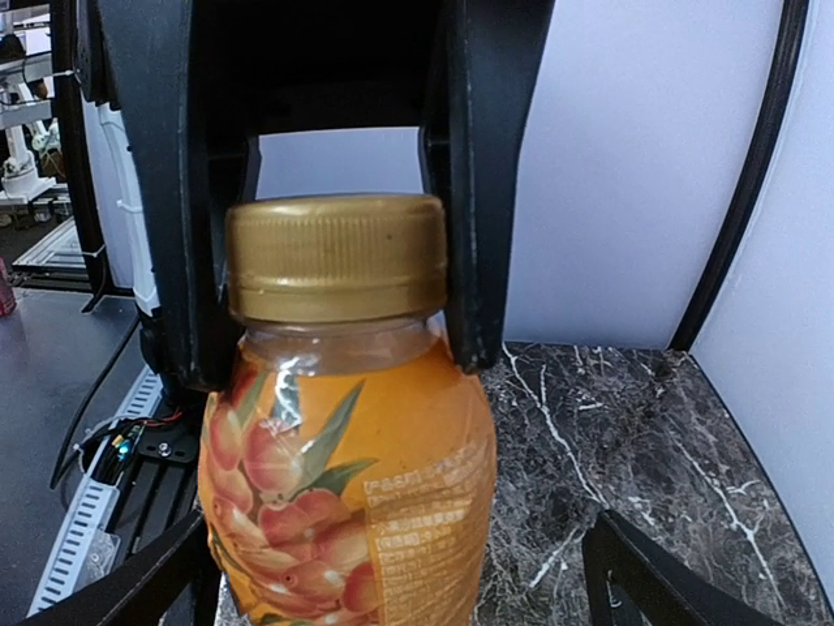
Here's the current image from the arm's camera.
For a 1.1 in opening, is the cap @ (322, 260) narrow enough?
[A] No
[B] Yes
B
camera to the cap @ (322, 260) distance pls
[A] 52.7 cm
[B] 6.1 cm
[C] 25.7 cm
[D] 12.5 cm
B
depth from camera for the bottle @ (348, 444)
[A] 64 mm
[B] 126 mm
A
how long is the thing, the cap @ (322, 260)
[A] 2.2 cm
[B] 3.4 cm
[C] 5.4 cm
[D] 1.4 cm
B
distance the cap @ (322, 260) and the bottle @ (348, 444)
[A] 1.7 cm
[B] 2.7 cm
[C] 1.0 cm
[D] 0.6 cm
B
